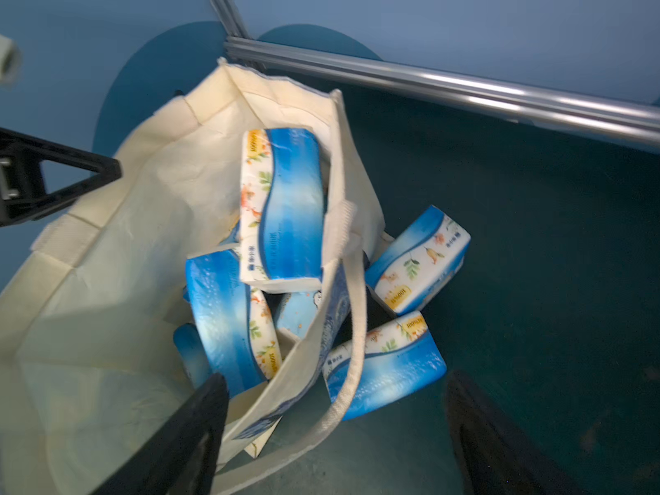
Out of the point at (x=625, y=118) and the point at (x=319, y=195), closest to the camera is the point at (x=319, y=195).
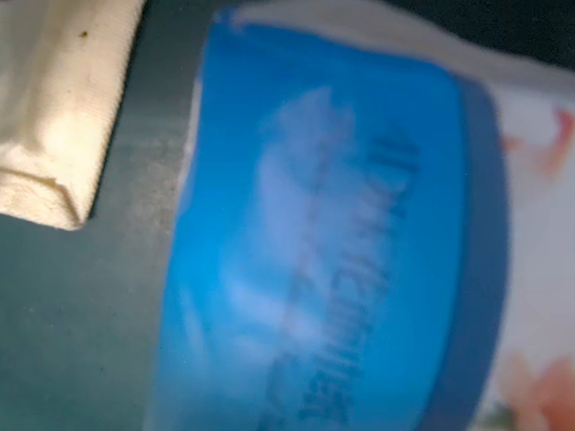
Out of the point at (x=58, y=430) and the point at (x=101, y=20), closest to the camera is the point at (x=101, y=20).
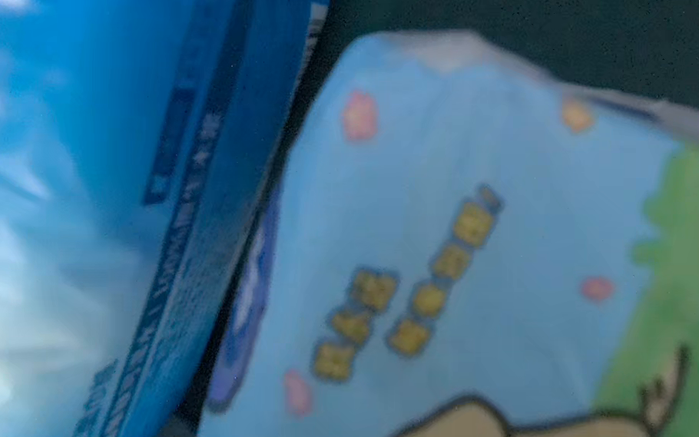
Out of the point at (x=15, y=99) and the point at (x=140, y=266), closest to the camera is the point at (x=15, y=99).
